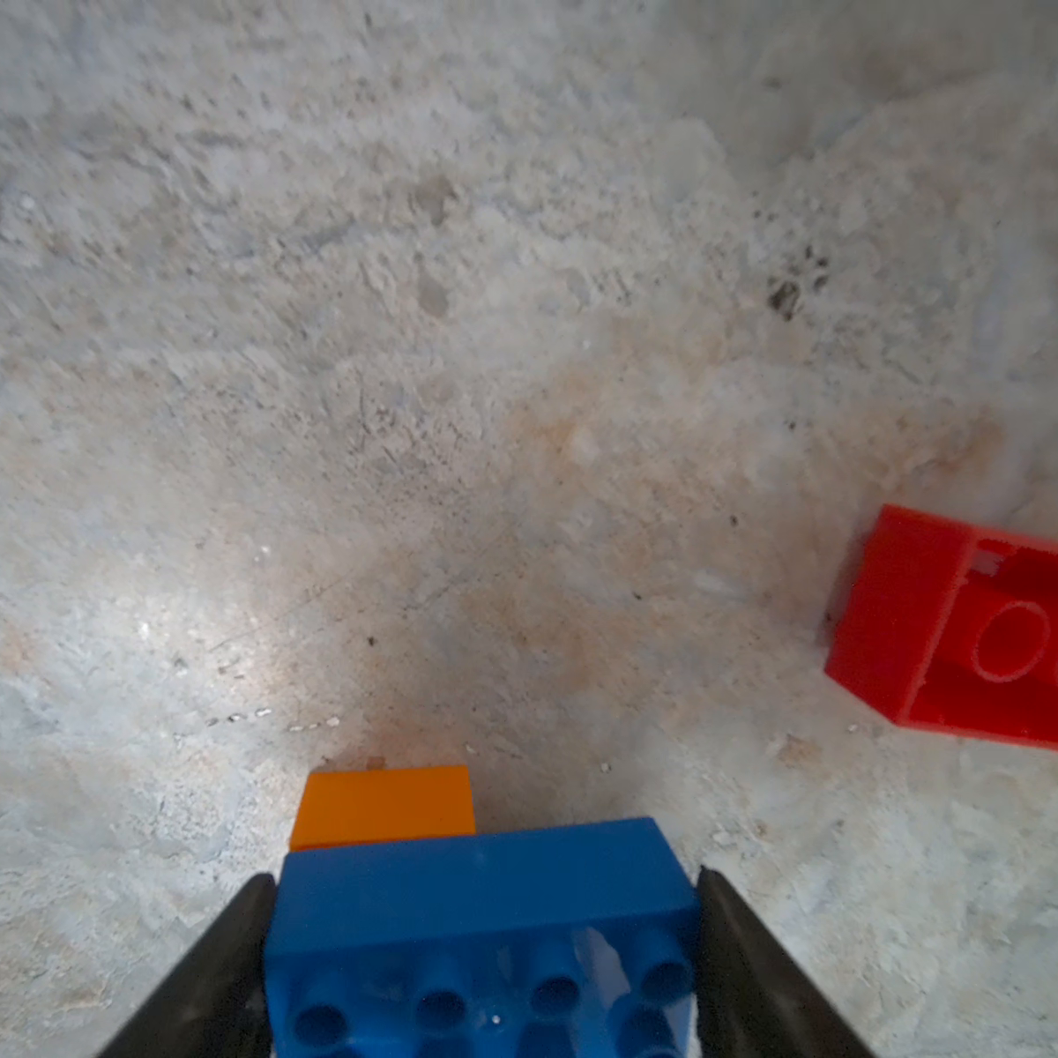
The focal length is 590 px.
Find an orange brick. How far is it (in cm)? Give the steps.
Location: (382, 808)
Opposite edges: (297, 812), (471, 796)
Span in the image = √((471 - 297)² + (812 - 796)²) = 175 px
True span ≈ 2.9 cm
Depth = focal length × true span / span in the image = 590 × 2.9 / 175 = 9.8 cm
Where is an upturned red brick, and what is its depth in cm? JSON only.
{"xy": [1019, 632], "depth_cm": 8.5}
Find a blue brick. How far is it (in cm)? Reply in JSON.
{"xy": [478, 943], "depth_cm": 7.9}
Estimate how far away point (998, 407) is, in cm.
10.1
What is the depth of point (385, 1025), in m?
0.080
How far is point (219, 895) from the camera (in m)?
0.113
